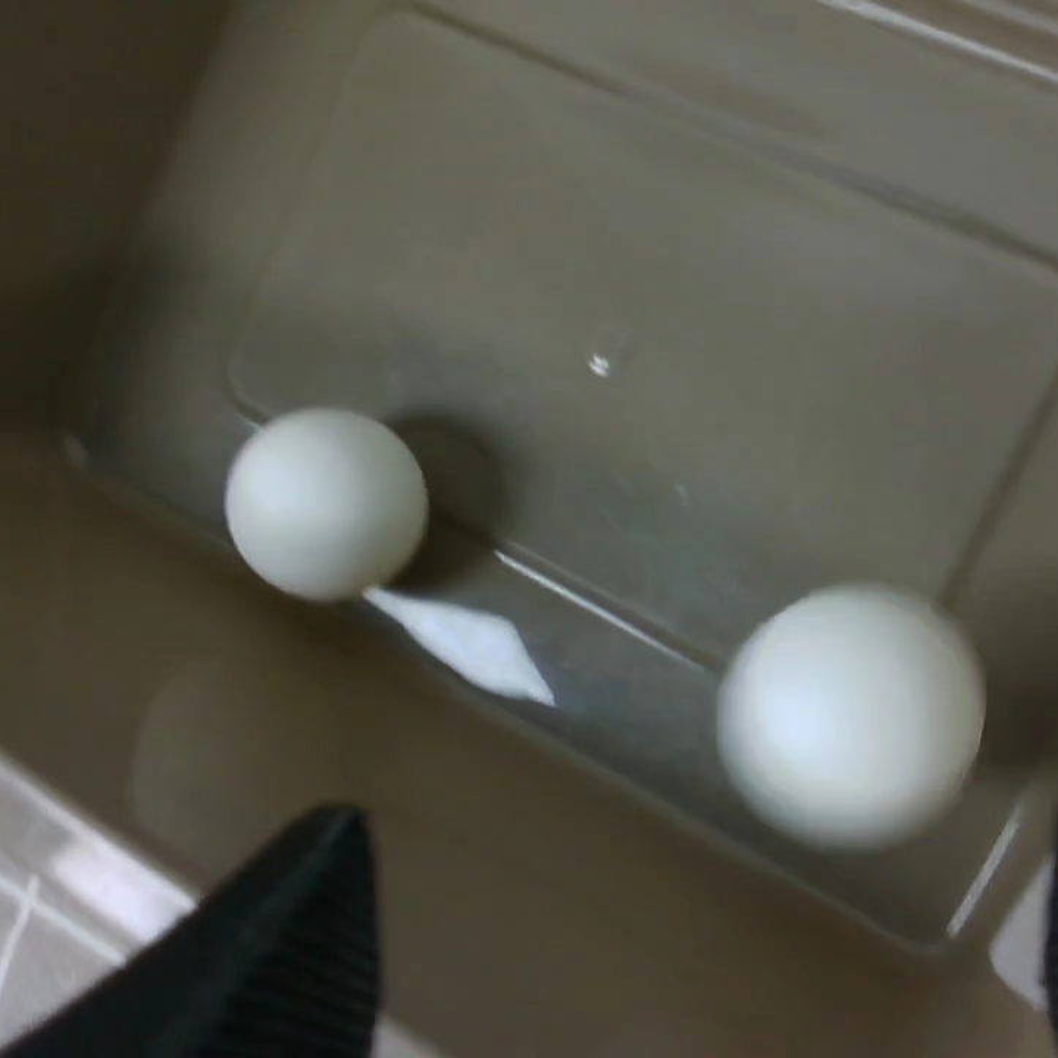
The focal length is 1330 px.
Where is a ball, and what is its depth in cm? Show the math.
Pixel: (322, 501)
Opposite edges: (225, 504), (426, 504)
Span in the image = 426 − 225 = 201 px
True span ≈ 3.9 cm
Depth = focal length × true span / span in the image = 1330 × 3.9 / 201 = 25.8 cm
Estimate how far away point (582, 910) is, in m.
0.230
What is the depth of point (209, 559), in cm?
30.0
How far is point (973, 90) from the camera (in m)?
0.256
